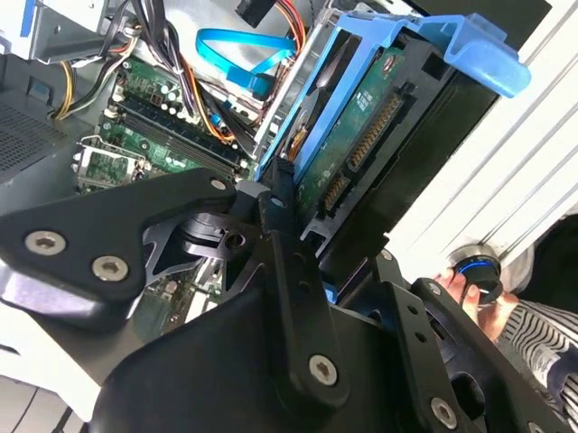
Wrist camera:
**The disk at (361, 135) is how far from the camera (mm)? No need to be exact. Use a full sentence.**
The camera sees the disk at (361, 135) at a depth of 108 mm.

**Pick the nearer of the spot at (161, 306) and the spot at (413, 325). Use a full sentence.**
The nearer to the camera, of the spot at (161, 306) and the spot at (413, 325), is the spot at (413, 325).

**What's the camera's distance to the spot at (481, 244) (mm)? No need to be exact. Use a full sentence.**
Looking through the camera, the spot at (481, 244) is about 473 mm away.

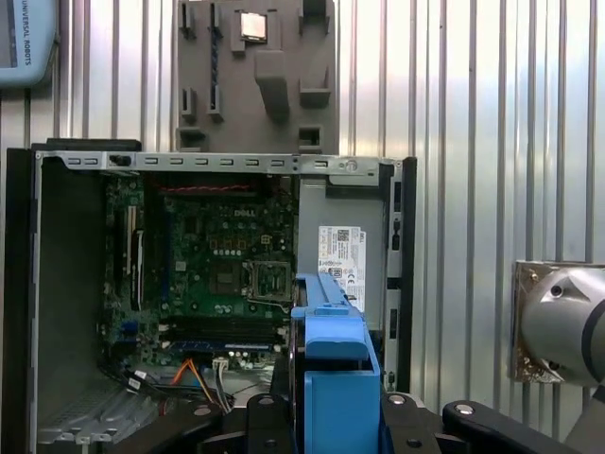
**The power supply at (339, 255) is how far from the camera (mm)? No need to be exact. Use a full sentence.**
The camera sees the power supply at (339, 255) at a depth of 340 mm.

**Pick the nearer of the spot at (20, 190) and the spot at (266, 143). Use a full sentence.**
The nearer to the camera, of the spot at (20, 190) and the spot at (266, 143), is the spot at (20, 190).

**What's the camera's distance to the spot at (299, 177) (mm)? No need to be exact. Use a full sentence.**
Looking through the camera, the spot at (299, 177) is about 339 mm away.

